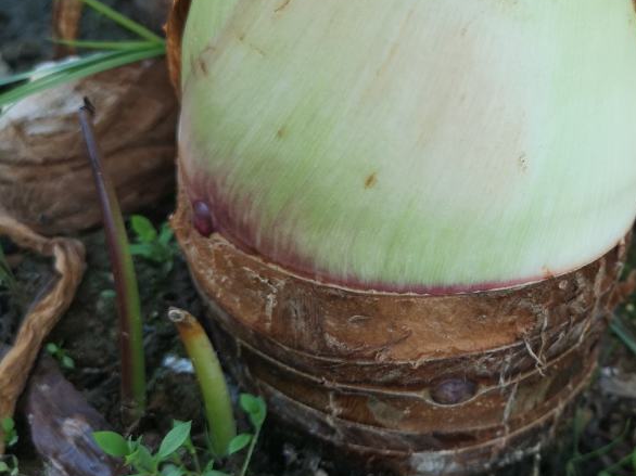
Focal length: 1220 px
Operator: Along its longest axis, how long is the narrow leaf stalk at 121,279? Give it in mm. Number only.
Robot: 73
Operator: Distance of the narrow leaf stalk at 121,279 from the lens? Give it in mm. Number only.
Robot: 272
